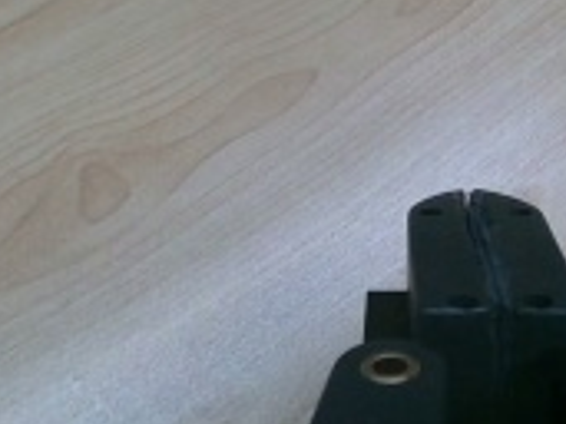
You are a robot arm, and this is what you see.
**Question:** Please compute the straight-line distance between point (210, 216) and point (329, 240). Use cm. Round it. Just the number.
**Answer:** 3

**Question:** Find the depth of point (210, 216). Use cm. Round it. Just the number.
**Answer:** 17

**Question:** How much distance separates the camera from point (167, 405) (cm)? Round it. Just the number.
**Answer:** 15

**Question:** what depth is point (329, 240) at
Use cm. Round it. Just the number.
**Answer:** 16

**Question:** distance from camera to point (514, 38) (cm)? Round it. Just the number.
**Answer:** 18

